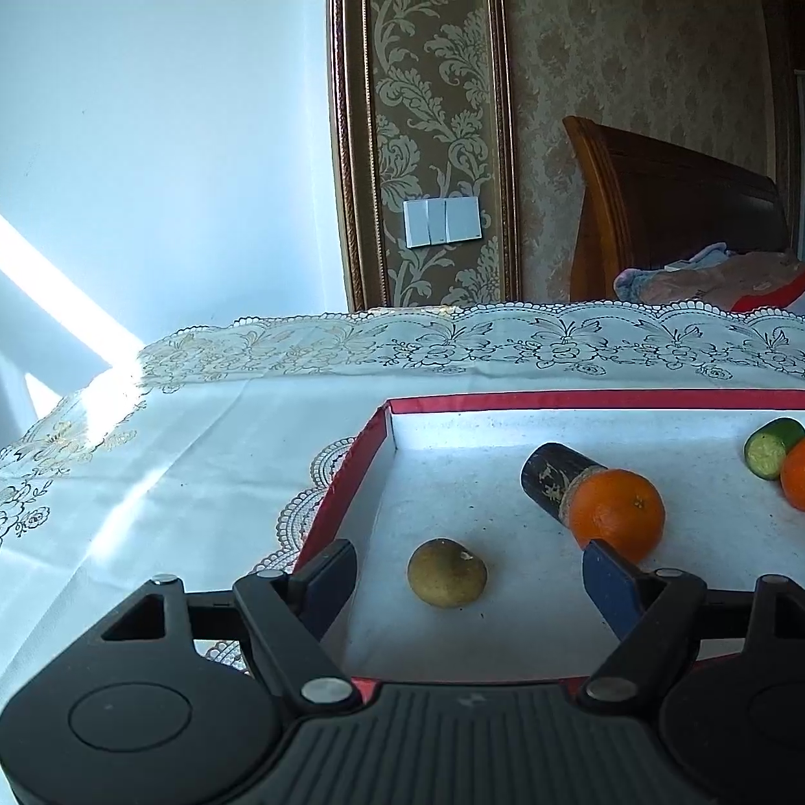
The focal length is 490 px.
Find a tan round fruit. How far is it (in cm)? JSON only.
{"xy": [444, 574], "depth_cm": 18.1}
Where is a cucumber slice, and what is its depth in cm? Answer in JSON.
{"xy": [765, 452], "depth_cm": 24.5}
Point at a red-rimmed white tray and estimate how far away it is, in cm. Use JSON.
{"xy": [434, 466], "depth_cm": 28.9}
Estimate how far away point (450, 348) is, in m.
0.477
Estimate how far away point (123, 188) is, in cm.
55.6
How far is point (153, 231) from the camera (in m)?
0.619
